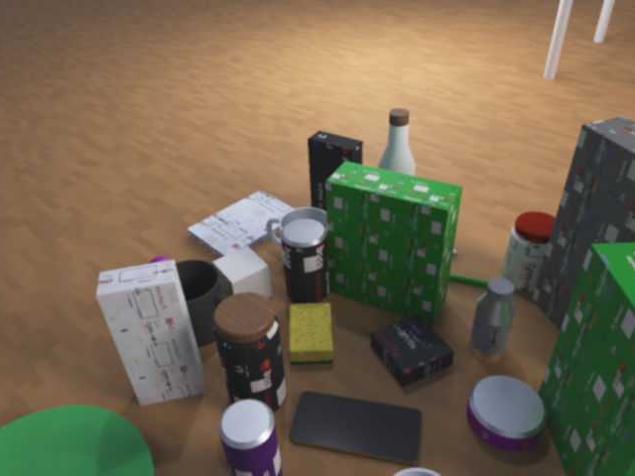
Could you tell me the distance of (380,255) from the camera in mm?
722

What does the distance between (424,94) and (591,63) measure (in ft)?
1.75

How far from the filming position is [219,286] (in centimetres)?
71.9

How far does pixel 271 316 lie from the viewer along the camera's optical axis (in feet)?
1.87

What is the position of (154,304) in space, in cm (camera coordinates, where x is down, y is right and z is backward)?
(7.4, -18.0, -56.9)

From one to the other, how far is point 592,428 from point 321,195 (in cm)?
53.6

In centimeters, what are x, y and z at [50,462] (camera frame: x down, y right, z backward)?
(26.3, -31.3, -59.9)

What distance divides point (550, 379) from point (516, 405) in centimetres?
4.9

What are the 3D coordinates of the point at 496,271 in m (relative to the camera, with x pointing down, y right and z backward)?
(0.053, 0.285, -0.843)

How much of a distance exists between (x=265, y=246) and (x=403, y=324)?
1.004ft

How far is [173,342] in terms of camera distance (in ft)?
2.00

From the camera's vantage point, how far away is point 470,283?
2.671ft

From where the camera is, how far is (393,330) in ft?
2.34

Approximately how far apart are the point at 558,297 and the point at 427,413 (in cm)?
25.1

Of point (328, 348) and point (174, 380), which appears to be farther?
point (328, 348)

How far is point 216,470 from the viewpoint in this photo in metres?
0.59

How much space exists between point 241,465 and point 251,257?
35.9 centimetres

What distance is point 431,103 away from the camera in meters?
1.37

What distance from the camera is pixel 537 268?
0.77 meters

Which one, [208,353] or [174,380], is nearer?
[174,380]
